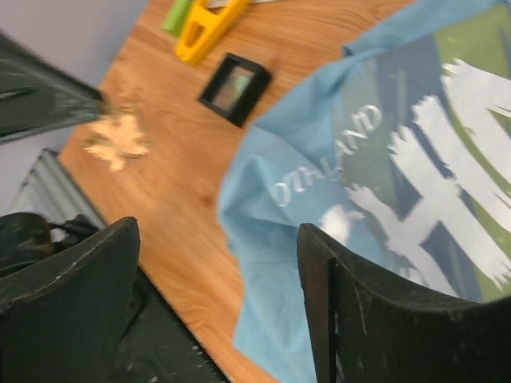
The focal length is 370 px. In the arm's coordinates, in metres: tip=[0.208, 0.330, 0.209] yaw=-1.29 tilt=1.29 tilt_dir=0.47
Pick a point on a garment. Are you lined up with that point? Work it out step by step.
Garment: pixel (431, 149)
Where the gripper would land if lowered vertically: (363, 274)
Gap right in the image ≈ 0.069 m
Gap up in the image ≈ 0.077 m
Image right, in the arm's axes = (cos(yaw), sin(yaw)) = (cos(-1.29), sin(-1.29)) = (0.277, -0.961)
Image up, in the arm's axes = (-sin(yaw), cos(yaw)) = (0.961, 0.277)
Move = gap right · image right + gap up · image up = 0.069 · (0.277, -0.961) + 0.077 · (0.961, 0.277) = (0.093, -0.045) m
New position = tip + move = (0.208, 0.330) + (0.093, -0.045) = (0.301, 0.285) m
Distance to move = √(0.093² + (-0.045)²) = 0.103 m
Lined up (within 0.02 m)? 0.103 ≥ 0.02, so no
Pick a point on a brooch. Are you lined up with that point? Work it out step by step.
Brooch: pixel (116, 138)
Where the gripper would land if lowered vertically: (363, 274)
Gap right in the image ≈ -0.072 m
Gap up in the image ≈ 0.060 m
Image right, in the arm's axes = (cos(yaw), sin(yaw)) = (cos(-1.29), sin(-1.29)) = (0.277, -0.961)
Image up, in the arm's axes = (-sin(yaw), cos(yaw)) = (0.961, 0.277)
Move = gap right · image right + gap up · image up = -0.072 · (0.277, -0.961) + 0.060 · (0.961, 0.277) = (0.038, 0.086) m
New position = tip + move = (0.208, 0.330) + (0.038, 0.086) = (0.246, 0.416) m
Distance to move = √(0.038² + 0.086²) = 0.094 m
Lined up (within 0.02 m)? 0.094 ≥ 0.02, so no
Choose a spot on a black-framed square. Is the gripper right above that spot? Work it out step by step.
Black-framed square: pixel (235, 86)
Where the gripper would land if lowered vertically: (363, 274)
Gap right in the image ≈ -0.114 m
Gap up in the image ≈ 0.216 m
Image right, in the arm's axes = (cos(yaw), sin(yaw)) = (cos(-1.29), sin(-1.29)) = (0.277, -0.961)
Image up, in the arm's axes = (-sin(yaw), cos(yaw)) = (0.961, 0.277)
Move = gap right · image right + gap up · image up = -0.114 · (0.277, -0.961) + 0.216 · (0.961, 0.277) = (0.176, 0.169) m
New position = tip + move = (0.208, 0.330) + (0.176, 0.169) = (0.384, 0.499) m
Distance to move = √(0.176² + 0.169²) = 0.244 m
Lined up (within 0.02 m)? 0.244 ≥ 0.02, so no
